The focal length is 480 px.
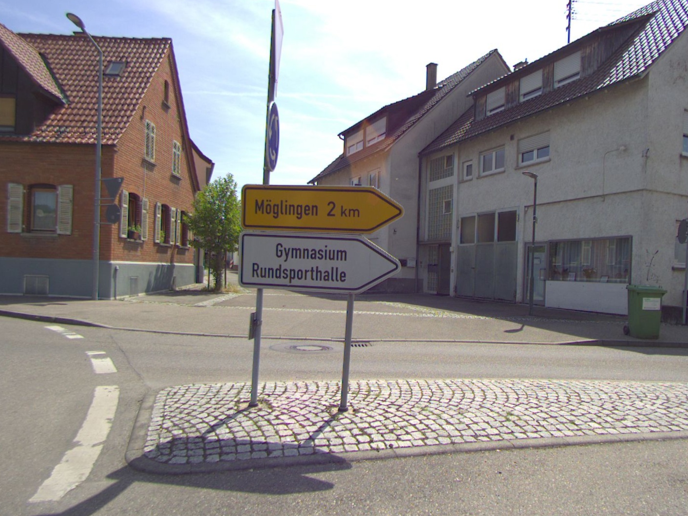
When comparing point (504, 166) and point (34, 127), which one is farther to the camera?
point (504, 166)

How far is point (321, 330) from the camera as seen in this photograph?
9698mm

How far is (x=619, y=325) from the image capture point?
10.4 m

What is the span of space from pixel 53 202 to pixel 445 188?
1486 cm

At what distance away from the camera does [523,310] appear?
1322 centimetres

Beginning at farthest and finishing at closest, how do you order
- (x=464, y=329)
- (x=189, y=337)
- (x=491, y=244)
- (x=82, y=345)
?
(x=491, y=244), (x=464, y=329), (x=189, y=337), (x=82, y=345)

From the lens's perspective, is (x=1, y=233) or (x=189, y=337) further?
(x=1, y=233)

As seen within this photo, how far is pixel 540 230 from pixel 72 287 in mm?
15229

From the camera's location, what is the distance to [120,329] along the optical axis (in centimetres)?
894

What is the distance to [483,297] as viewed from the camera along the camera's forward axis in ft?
58.2

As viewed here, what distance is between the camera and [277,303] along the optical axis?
14206 mm

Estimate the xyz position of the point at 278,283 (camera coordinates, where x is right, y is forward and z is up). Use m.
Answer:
(-0.62, 4.58, -0.24)

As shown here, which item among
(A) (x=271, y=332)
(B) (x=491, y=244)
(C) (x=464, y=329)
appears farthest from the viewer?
(B) (x=491, y=244)

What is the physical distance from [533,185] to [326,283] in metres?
13.8

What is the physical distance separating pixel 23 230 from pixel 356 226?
49.2 feet

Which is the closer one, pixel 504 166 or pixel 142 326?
pixel 142 326

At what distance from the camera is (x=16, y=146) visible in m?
15.3

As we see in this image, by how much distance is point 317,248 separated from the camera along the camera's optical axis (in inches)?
173

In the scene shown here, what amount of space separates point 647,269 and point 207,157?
66.6ft

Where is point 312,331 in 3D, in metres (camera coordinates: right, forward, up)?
(-0.62, 9.38, -1.38)

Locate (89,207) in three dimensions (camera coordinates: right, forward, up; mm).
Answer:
(-8047, 15367, 1544)

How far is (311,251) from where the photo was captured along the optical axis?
439cm

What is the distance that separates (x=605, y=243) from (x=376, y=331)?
335 inches
